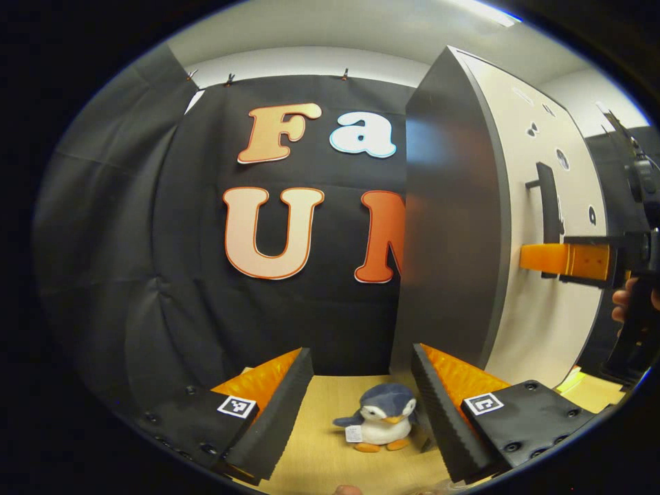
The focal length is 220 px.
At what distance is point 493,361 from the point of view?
0.17 m

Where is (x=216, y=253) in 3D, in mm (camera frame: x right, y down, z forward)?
(-368, 20, 647)

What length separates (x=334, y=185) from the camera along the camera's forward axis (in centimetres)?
64.1

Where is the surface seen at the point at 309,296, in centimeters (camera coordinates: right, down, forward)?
(-6.3, 16.2, 62.4)

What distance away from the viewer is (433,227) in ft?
1.14

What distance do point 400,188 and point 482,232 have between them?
0.47 m

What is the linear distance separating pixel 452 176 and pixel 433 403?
0.33 metres

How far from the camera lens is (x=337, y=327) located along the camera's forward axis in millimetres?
623

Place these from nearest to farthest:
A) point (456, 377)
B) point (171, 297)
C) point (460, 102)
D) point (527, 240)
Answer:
1. point (456, 377)
2. point (527, 240)
3. point (460, 102)
4. point (171, 297)

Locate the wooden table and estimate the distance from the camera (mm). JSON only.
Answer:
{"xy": [332, 401], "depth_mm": 477}

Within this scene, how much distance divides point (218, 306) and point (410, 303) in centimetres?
59.3

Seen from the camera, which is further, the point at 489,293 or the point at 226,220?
the point at 226,220

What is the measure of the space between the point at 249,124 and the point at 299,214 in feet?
1.51

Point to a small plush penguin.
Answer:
(377,421)

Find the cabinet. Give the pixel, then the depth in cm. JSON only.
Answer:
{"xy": [449, 227], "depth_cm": 29.3}

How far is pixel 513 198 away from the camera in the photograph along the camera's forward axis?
0.572 ft

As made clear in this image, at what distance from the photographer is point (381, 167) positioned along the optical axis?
2.136ft

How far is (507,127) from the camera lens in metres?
0.18

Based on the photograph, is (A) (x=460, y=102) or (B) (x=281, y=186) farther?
(B) (x=281, y=186)

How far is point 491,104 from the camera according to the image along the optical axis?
0.583ft
